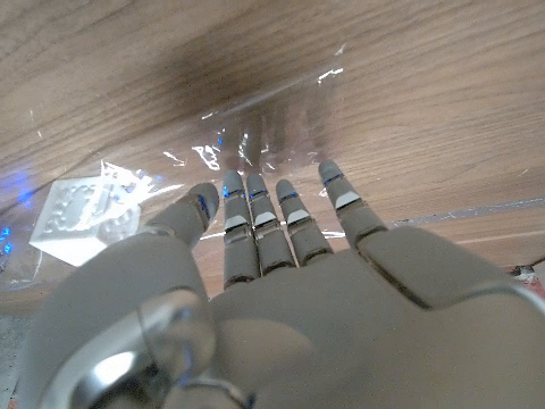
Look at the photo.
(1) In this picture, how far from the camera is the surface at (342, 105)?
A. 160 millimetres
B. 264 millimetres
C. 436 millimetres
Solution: A.
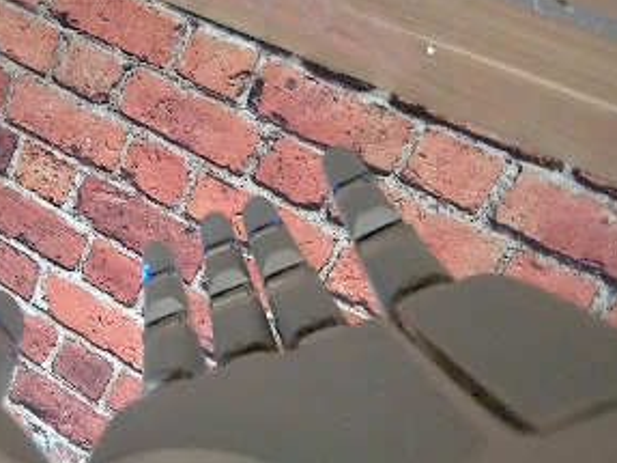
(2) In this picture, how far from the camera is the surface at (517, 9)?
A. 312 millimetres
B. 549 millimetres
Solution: A.
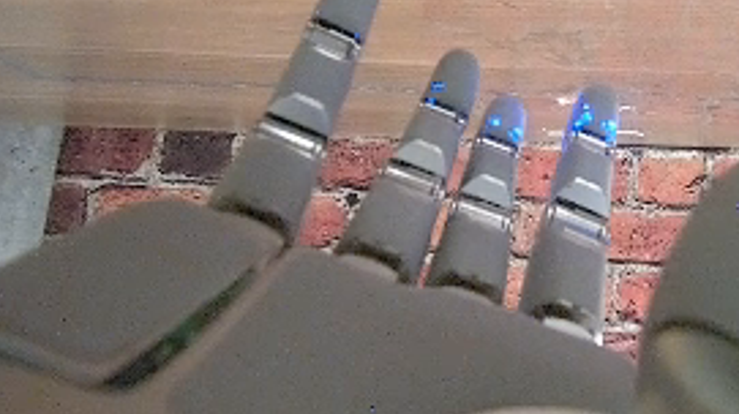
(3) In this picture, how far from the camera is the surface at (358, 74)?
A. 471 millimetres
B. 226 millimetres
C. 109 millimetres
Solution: A.
